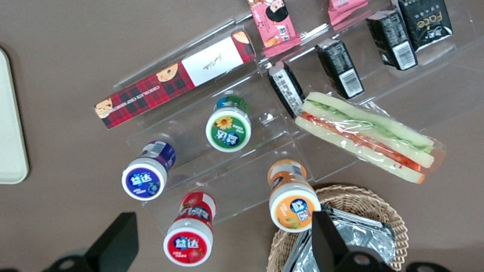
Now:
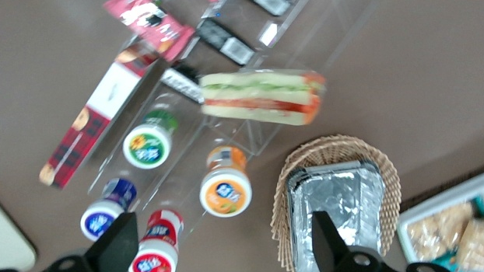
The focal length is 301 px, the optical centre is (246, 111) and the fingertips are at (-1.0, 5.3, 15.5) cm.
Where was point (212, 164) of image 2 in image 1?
[285, 174]
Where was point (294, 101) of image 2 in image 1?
[411, 158]
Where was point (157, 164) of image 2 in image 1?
[229, 150]
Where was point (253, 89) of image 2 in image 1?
[368, 128]
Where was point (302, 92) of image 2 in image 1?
[425, 154]
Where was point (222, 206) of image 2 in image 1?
[287, 219]
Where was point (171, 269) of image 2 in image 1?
[204, 256]
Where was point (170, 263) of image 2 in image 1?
[207, 250]
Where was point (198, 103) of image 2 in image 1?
[293, 112]
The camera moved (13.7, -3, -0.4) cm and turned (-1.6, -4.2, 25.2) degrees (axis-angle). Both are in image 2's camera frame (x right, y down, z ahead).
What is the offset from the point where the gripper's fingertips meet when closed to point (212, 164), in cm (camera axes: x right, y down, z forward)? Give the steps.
Match in image 1: (285, 174)
Lens distortion: small
Corrected for the turn = (285, 174) rotated by (1.6, 4.2, -25.2) degrees = (328, 139)
Disparity in x = 328 − 212 = 116 px
Pixels from centre = 328 − 246 = 82 px
Depth = (focal length × move right − pixels from centre × move ahead) ÷ disparity = (301 × 13.7 − 82 × (-0.4)) ÷ 116 = (4123.7 − (-32.8)) ÷ 116 = 4156.5 ÷ 116 = 35.8 cm
Right of the camera = (x − centre x) × depth ÷ focal length = (212 − 246) × 35.8 ÷ 301 = -4.0 cm
Down from the camera = (y − centre y) × depth ÷ focal length = (164 − 111) × 35.8 ÷ 301 = 6.3 cm
Offset = (right, down, depth) − fingertips = (-4.0, 6.3, 35.8) − (-1.0, 5.3, 15.5) = (-3.0, 1.0, 20.3) cm
Would the fingertips close on that exact spot? no
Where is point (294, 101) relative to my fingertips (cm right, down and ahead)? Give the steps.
Match in image 1: (411, 158)
Lens distortion: small
Corrected for the turn = (411, 158) rotated by (1.6, 4.2, -25.2) degrees = (443, 69)
Disparity in x = 443 − 294 = 149 px
Pixels from centre = 443 − 246 = 197 px
Depth = (focal length × move right − pixels from centre × move ahead) ÷ disparity = (301 × 13.7 − 197 × (-0.4)) ÷ 149 = (4123.7 − (-78.8)) ÷ 149 = 4202.5 ÷ 149 = 28.2 cm
Right of the camera = (x − centre x) × depth ÷ focal length = (294 − 246) × 28.2 ÷ 301 = 4.5 cm
Down from the camera = (y − centre y) × depth ÷ focal length = (101 − 111) × 28.2 ÷ 301 = -0.9 cm
Offset = (right, down, depth) − fingertips = (4.5, -0.9, 28.2) − (-1.0, 5.3, 15.5) = (5.5, -6.2, 12.7) cm
Would the fingertips close on that exact spot? no
